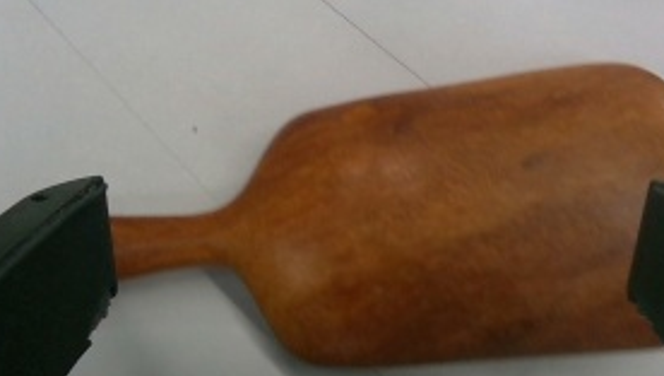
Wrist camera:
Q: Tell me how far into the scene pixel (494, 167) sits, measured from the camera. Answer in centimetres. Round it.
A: Around 15 centimetres.
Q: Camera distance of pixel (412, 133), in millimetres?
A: Close to 155 millimetres.
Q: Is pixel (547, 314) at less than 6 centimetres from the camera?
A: No
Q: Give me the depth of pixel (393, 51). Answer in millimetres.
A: Around 216 millimetres.
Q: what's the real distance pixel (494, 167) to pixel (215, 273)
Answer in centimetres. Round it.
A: Looks like 11 centimetres.
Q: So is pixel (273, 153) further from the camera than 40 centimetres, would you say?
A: No
